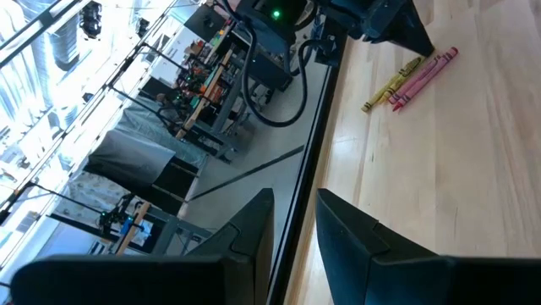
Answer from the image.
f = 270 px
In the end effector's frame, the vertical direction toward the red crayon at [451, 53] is up.
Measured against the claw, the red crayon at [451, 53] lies right.
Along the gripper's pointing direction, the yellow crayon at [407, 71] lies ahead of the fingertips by 27.5 cm.
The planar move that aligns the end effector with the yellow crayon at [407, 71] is 16.5 cm to the right and 3.6 cm up.
